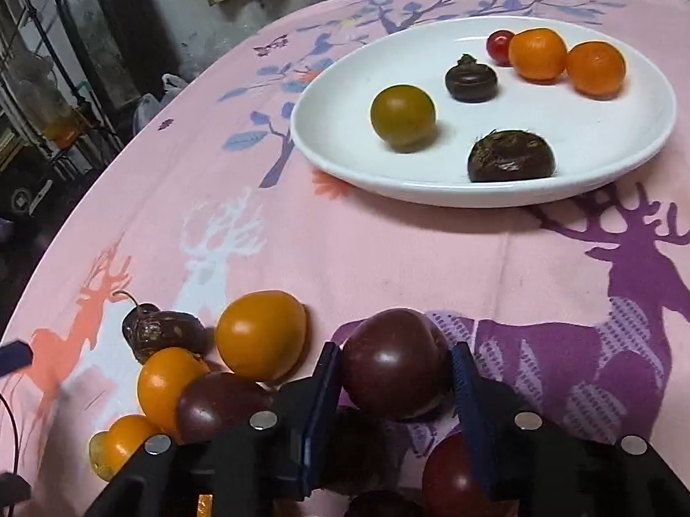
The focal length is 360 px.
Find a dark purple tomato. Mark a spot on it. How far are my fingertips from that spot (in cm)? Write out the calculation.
Where the fingertips would meet: pixel (400, 361), depth ≈ 12.9 cm
Dark purple tomato: pixel (394, 371), depth ≈ 10.5 cm
Ahead = object depth − fingertip depth = 10.5 − 12.9 = -2.4 cm
Right of the fingertips ≈ -0.2 cm
Down from the fingertips ≈ -0.4 cm
Total distance = √(ahead² + right² + down²) = √((-2.4)² + (-0.2)² + (-0.4)²) = 2.4 cm
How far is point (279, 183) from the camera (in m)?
0.230
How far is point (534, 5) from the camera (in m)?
0.331
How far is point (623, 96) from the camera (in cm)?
19.3
